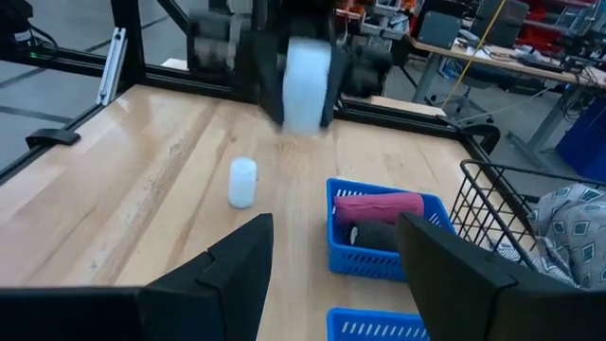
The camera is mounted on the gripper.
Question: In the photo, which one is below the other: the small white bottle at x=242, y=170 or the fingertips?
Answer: The fingertips appear below the small white bottle at x=242, y=170 in the photo.

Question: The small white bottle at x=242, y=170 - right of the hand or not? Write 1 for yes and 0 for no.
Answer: 0

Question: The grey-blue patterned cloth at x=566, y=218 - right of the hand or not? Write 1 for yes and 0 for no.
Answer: 1

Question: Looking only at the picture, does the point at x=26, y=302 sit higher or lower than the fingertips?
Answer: In the picture, the point at x=26, y=302 appears lower than the fingertips.

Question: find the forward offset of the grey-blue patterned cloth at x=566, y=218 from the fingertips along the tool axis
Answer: 8.3 in from the fingertips.

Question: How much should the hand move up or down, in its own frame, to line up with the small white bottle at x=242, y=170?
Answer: The gripper should go 3.0 in down.

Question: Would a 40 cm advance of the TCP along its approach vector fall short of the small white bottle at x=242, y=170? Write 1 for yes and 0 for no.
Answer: 0

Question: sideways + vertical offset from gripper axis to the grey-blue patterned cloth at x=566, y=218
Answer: Shift 11.3 in right and 4.5 in down.

